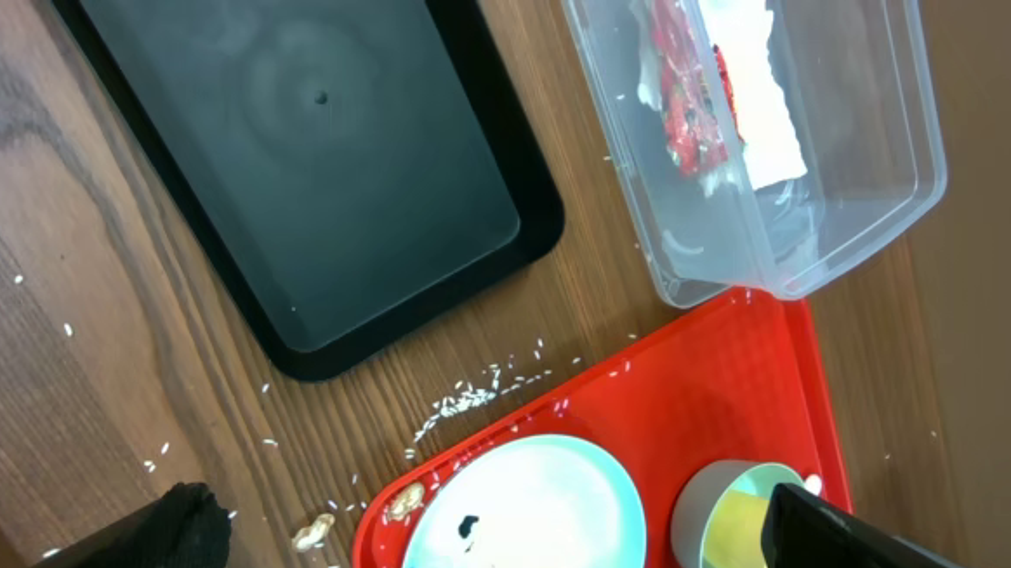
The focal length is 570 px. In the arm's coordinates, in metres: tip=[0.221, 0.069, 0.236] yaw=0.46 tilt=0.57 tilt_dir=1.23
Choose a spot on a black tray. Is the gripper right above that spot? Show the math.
Black tray: pixel (330, 301)
Where the gripper would land: (310, 343)
Error right in the picture ≈ 0.011 m
Error up in the picture ≈ 0.024 m
Picture right, in the arm's axes = (cos(yaw), sin(yaw)) = (cos(0.46), sin(0.46)) = (0.896, 0.444)
Picture up, in the arm's axes = (-sin(yaw), cos(yaw)) = (-0.444, 0.896)
Move = error right × picture right + error up × picture up = 0.011 × (0.896, 0.444) + 0.024 × (-0.444, 0.896) = (-0.001, 0.026) m
New position = tip + move = (0.221, 0.069) + (-0.001, 0.026) = (0.220, 0.095) m
Distance to move = √((-0.001)² + 0.026²) = 0.026 m
Lined up (within 0.02 m)? 0.026 ≥ 0.02, so no
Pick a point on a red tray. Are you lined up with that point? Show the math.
Red tray: pixel (709, 393)
Where the gripper would land: (310, 343)
Error right in the picture ≈ 0.305 m
Error up in the picture ≈ -0.054 m
Picture right, in the arm's axes = (cos(yaw), sin(yaw)) = (cos(0.46), sin(0.46)) = (0.896, 0.444)
Picture up, in the arm's axes = (-sin(yaw), cos(yaw)) = (-0.444, 0.896)
Move = error right × picture right + error up × picture up = 0.305 × (0.896, 0.444) + (-0.054) × (-0.444, 0.896) = (0.297, 0.087) m
New position = tip + move = (0.221, 0.069) + (0.297, 0.087) = (0.518, 0.156) m
Distance to move = √(0.297² + 0.087²) = 0.309 m
Lined up (within 0.02 m)? 0.309 ≥ 0.02, so no
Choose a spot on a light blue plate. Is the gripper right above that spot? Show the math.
Light blue plate: pixel (555, 544)
Where the gripper would land: (310, 343)
Error right in the picture ≈ 0.160 m
Error up in the picture ≈ -0.148 m
Picture right, in the arm's axes = (cos(yaw), sin(yaw)) = (cos(0.46), sin(0.46)) = (0.896, 0.444)
Picture up, in the arm's axes = (-sin(yaw), cos(yaw)) = (-0.444, 0.896)
Move = error right × picture right + error up × picture up = 0.160 × (0.896, 0.444) + (-0.148) × (-0.444, 0.896) = (0.209, -0.062) m
New position = tip + move = (0.221, 0.069) + (0.209, -0.062) = (0.430, 0.007) m
Distance to move = √(0.209² + (-0.062)²) = 0.218 m
Lined up (within 0.02 m)? 0.218 ≥ 0.02, so no
